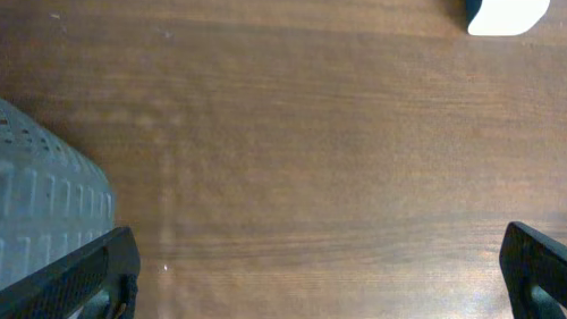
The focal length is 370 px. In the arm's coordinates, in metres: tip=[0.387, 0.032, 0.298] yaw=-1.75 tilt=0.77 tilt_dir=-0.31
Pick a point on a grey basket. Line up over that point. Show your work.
Grey basket: at (34, 192)
Where the gripper would land: (282, 235)
Gap right in the picture ~ -0.143 m
Gap up in the picture ~ 0.023 m
Picture right, in the arm's axes = (cos(yaw), sin(yaw)) = (cos(-1.75), sin(-1.75)) = (-0.178, -0.984)
Picture up, in the arm's axes = (-sin(yaw), cos(yaw)) = (0.984, -0.178)
Move = gap right * picture right + gap up * picture up = -0.143 * (-0.178, -0.984) + 0.023 * (0.984, -0.178) = (0.048, 0.137) m
New position = tip + move = (0.387, 0.032) + (0.048, 0.137) = (0.435, 0.169) m
Distance to move = sqrt(0.048**2 + 0.137**2) = 0.145 m
Lined up before moving (within 0.02 m)? 0.145 >= 0.02, so no
